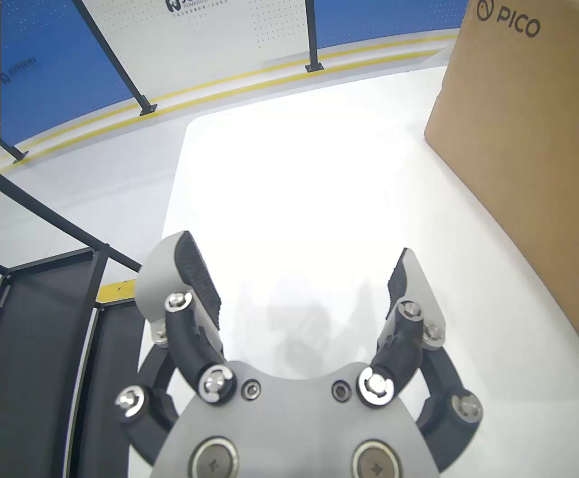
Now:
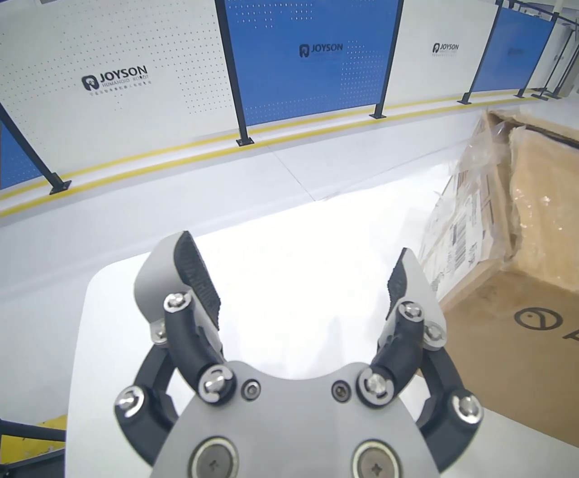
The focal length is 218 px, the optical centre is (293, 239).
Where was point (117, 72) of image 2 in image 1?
out of view
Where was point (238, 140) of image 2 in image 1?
[307, 66]
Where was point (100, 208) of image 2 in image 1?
[180, 129]
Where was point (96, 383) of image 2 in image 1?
[192, 176]
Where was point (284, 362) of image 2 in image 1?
[323, 171]
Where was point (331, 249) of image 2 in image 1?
[381, 109]
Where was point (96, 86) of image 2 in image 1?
[178, 7]
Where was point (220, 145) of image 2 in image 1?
[289, 70]
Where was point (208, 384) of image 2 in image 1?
on the gripper
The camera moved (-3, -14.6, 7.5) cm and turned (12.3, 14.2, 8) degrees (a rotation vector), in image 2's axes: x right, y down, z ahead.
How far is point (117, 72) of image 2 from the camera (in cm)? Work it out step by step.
In image 1: out of view, so can't triangulate
Depth by eye ≈ 128.5 cm
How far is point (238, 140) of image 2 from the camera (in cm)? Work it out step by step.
In image 1: (307, 66)
Lens distortion: too large to triangulate
Depth by eye ≈ 191.5 cm
